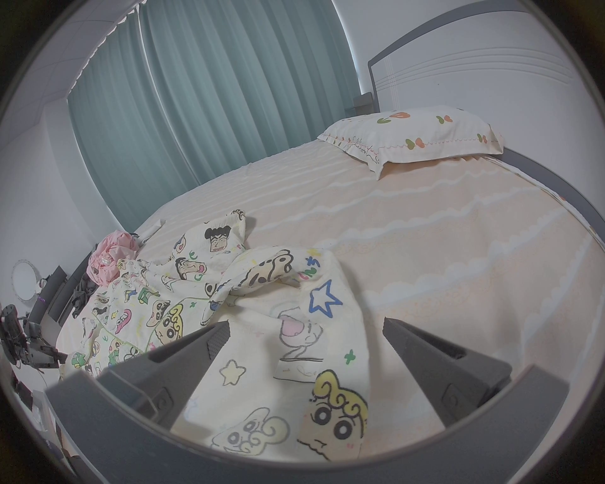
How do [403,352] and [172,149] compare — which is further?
[172,149]

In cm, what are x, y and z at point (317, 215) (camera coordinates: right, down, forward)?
(2.2, -3.8, 23.0)

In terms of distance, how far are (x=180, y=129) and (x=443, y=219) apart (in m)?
1.841

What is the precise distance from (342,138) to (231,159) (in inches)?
44.51

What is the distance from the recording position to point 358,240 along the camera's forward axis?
16.6 cm

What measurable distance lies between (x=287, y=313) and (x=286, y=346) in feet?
0.076

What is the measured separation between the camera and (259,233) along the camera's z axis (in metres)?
0.244

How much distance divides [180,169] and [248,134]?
2.571 ft

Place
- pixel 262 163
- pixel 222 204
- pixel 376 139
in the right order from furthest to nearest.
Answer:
pixel 262 163 > pixel 222 204 > pixel 376 139

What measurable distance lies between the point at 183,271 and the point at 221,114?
1.480 m

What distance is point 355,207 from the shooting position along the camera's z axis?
0.217m

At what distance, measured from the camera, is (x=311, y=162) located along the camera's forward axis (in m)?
0.487

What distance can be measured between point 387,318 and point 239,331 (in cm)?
11.0

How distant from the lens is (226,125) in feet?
3.626

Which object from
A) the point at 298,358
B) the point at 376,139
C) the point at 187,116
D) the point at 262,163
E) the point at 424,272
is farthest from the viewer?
the point at 187,116

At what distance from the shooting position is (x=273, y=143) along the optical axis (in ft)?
4.054

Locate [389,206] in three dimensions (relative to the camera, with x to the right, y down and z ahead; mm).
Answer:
(114, -47, 196)

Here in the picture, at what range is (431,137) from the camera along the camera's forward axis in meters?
0.242

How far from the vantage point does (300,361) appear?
0.089 meters

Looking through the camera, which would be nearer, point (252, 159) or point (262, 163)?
point (262, 163)

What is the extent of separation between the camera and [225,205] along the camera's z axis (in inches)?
16.76

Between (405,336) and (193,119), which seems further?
(193,119)

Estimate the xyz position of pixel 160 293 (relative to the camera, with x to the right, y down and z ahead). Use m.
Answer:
(-0.200, 0.072, 0.178)
